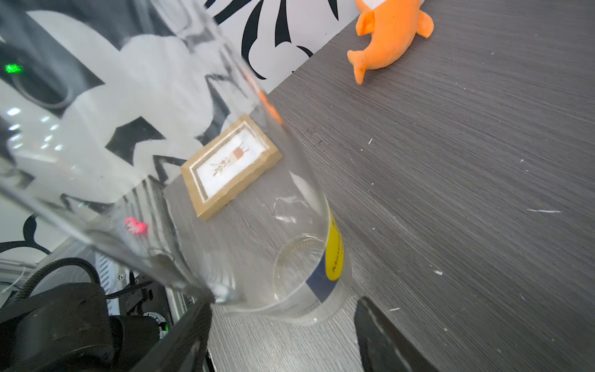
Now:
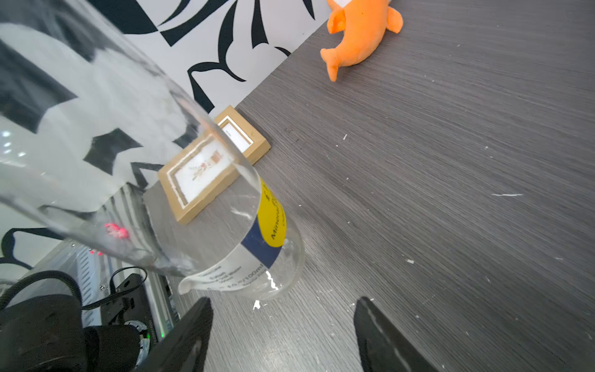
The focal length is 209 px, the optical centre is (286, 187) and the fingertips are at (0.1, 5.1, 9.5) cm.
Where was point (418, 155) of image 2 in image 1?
[448, 164]
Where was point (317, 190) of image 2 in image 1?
[341, 194]
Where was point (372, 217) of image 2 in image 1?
[398, 225]
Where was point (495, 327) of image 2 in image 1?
[530, 347]
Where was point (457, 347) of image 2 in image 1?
[488, 364]
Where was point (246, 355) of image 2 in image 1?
[266, 354]
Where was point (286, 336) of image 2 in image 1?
[307, 339]
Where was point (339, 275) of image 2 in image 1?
[363, 281]
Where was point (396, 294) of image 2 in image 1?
[423, 305]
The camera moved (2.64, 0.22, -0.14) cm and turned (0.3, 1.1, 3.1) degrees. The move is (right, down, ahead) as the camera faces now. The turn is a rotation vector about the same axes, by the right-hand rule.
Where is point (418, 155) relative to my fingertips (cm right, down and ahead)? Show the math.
Same point in image 1: (448, 164)
Lens distortion: small
Without the rotation = (448, 164) rotated by (-0.3, -1.1, -3.1) degrees = (440, 157)
Disparity in x = 440 − 418 = 22 px
Pixels from centre = 440 − 286 = 154 px
Depth = (focal length × move right − pixels from centre × move ahead) ÷ disparity = (209 × 2.64 − 154 × (-0.14)) ÷ 22 = (551.76 − (-21.56)) ÷ 22 = 573.32 ÷ 22 = 26.1 cm
Right of the camera ≈ 16.6 cm
Down from the camera ≈ -3.8 cm
From the fingertips = (right, down, depth) − fingertips = (16.6, -3.8, 26.1) − (0.1, 5.1, 9.5) = (16.5, -8.9, 16.6) cm
Would closing now pinch that exact spot? no
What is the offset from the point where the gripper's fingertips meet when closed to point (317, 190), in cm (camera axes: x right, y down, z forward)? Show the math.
Same point in image 1: (341, 194)
Lens distortion: small
Without the rotation = (341, 194) rotated by (-0.3, -1.1, -3.1) degrees = (337, 192)
Disparity in x = 337 − 317 = 20 px
Pixels from centre = 337 − 286 = 51 px
Depth = (focal length × move right − pixels from centre × move ahead) ÷ disparity = (209 × 2.64 − 51 × (-0.14)) ÷ 20 = (551.76 − (-7.14)) ÷ 20 = 558.9 ÷ 20 = 27.9 cm
Right of the camera = (x − centre x) × depth ÷ focal length = (317 − 286) × 27.9 ÷ 209 = 4.1 cm
Down from the camera = (y − centre y) × depth ÷ focal length = (190 − 187) × 27.9 ÷ 209 = 0.4 cm
From the fingertips = (right, down, depth) − fingertips = (4.1, 0.4, 27.9) − (0.1, 5.1, 9.5) = (4.0, -4.7, 18.4) cm
Would closing now pinch that exact spot? no
